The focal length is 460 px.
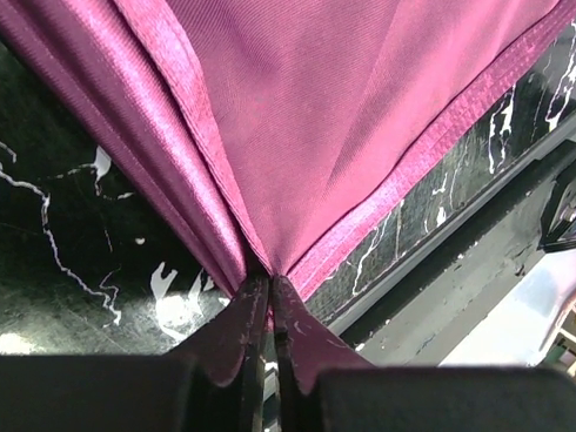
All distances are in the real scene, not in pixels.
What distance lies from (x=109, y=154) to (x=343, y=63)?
0.069 metres

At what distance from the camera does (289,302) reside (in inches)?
4.47

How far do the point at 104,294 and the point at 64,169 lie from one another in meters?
0.036

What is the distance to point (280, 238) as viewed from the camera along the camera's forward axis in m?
0.148

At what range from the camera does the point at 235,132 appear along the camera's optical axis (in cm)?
11.6

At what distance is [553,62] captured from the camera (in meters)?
0.227

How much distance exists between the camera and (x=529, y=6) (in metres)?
0.188

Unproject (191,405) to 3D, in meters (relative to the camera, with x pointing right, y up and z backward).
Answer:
(-0.007, -0.014, -0.033)

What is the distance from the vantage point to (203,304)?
0.141 meters

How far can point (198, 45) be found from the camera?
0.098 meters

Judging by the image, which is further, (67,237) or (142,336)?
(142,336)

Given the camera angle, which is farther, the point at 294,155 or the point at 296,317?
the point at 294,155

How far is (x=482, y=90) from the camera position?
190 mm

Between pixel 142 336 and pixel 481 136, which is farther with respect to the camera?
pixel 481 136

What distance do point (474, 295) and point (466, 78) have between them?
0.186m

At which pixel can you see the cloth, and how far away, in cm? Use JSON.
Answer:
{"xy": [345, 80], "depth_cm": 13.2}

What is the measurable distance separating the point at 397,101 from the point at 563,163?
0.720 feet

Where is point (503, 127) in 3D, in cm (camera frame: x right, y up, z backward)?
(10.5, 4.3, -22.6)
